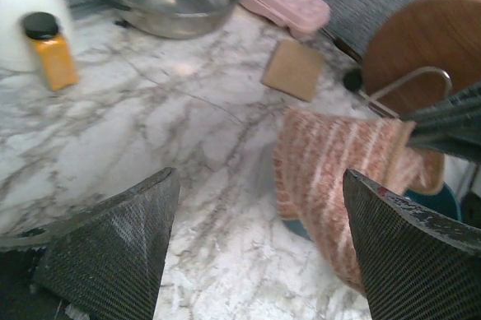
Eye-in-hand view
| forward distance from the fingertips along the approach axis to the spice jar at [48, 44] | 28.0 cm |
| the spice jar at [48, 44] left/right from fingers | left by 27.6 cm |
